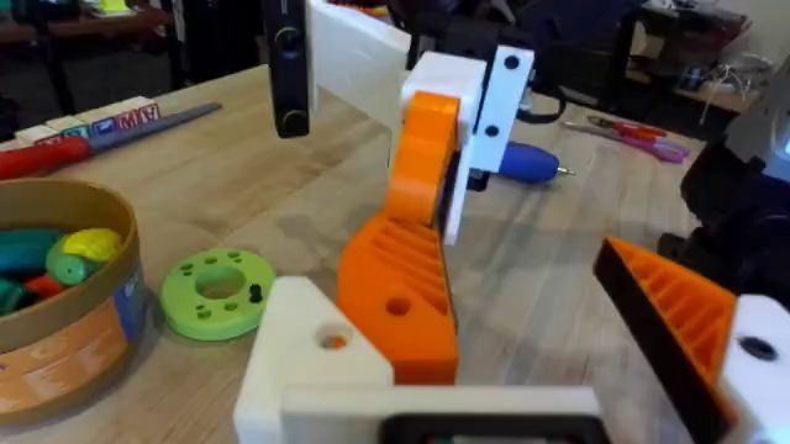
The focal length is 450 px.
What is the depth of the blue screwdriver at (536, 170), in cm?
56.6
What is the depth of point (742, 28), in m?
1.696
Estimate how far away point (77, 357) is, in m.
0.255
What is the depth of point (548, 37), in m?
0.330
